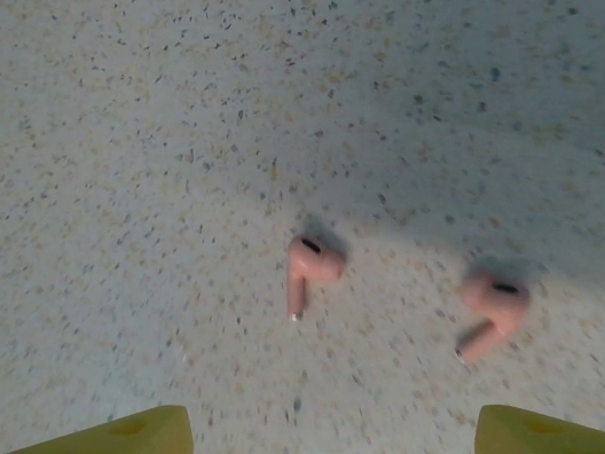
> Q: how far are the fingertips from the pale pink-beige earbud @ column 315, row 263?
About 77 mm straight-line.
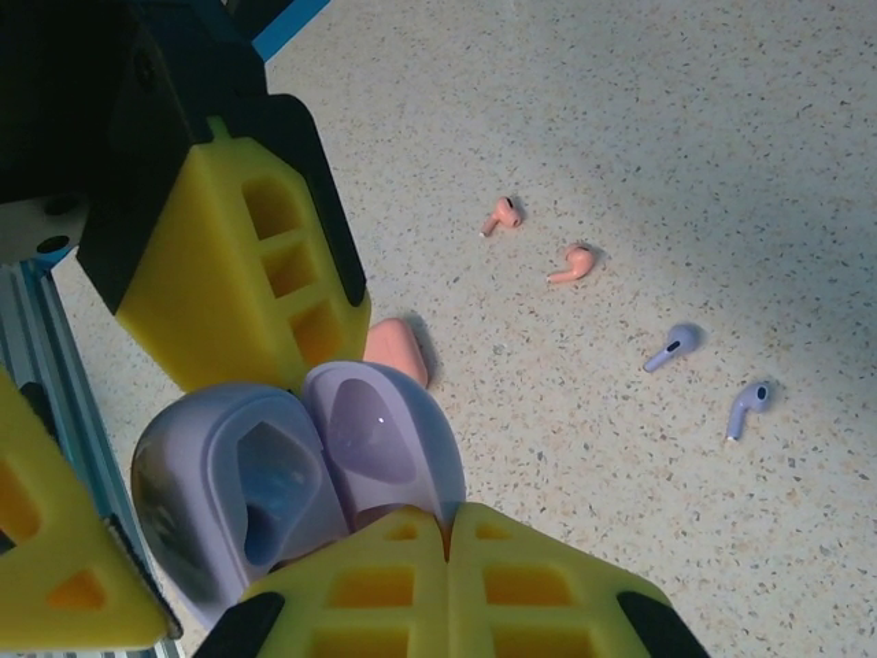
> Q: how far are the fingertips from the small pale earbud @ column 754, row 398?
About 229 mm straight-line.
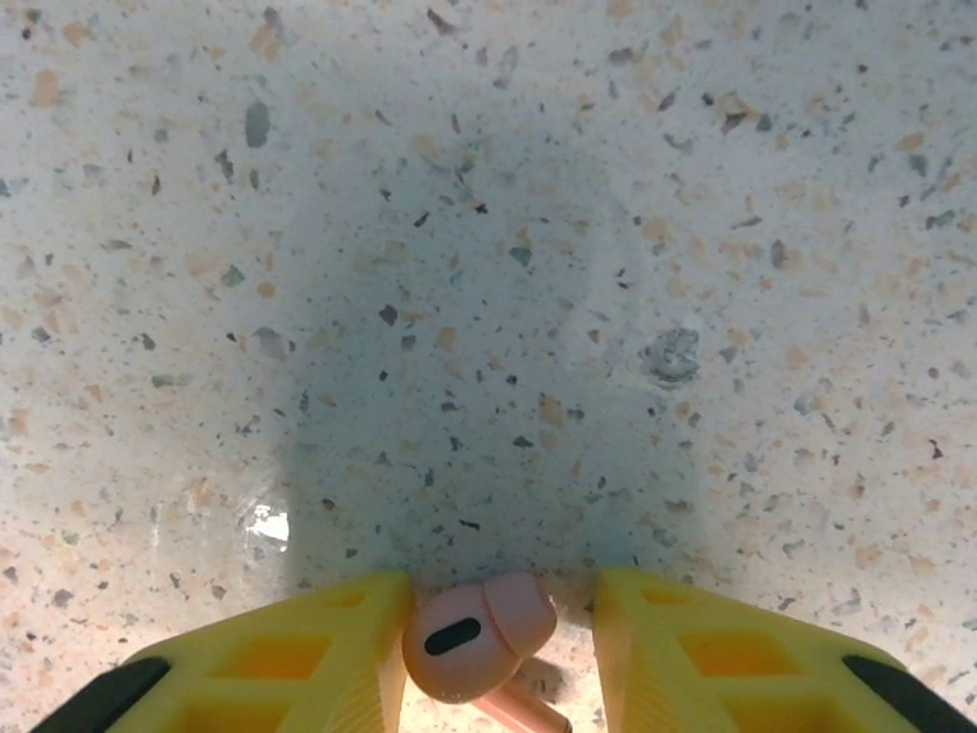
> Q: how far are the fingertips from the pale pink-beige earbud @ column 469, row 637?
About 11 mm straight-line.
